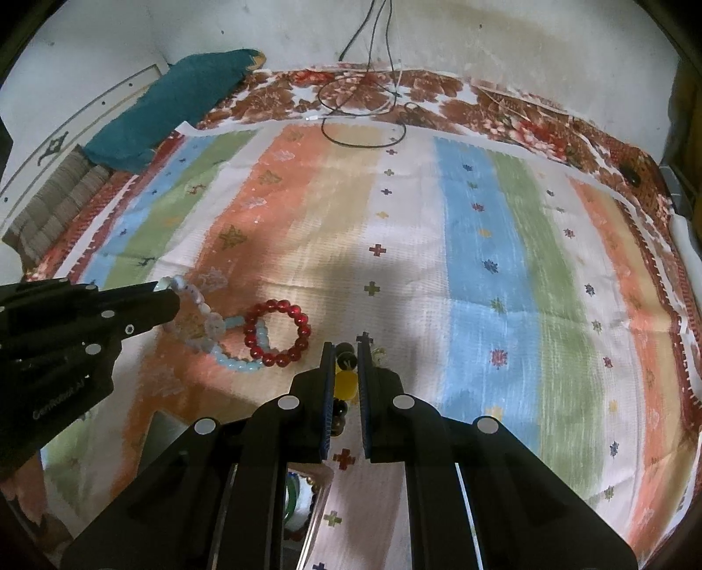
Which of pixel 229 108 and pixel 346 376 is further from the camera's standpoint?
pixel 229 108

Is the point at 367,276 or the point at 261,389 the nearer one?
the point at 261,389

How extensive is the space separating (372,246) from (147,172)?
22.09 inches

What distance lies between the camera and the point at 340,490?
0.581 feet

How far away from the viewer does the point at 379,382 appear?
0.300ft

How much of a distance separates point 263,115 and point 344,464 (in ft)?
2.38

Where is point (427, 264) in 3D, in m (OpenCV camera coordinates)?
(0.088, -0.026, 0.299)

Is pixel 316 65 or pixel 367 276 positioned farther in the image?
pixel 316 65

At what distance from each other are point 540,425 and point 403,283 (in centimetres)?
21.5

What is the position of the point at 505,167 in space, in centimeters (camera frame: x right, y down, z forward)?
(30.5, -23.6, 43.0)

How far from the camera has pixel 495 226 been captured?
1.100 ft

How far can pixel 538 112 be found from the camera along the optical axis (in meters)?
0.52

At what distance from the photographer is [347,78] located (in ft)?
2.05

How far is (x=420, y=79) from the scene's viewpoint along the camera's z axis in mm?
591

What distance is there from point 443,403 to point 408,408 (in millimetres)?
169

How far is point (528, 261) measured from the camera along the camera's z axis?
301 millimetres

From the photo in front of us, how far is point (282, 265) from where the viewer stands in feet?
1.00
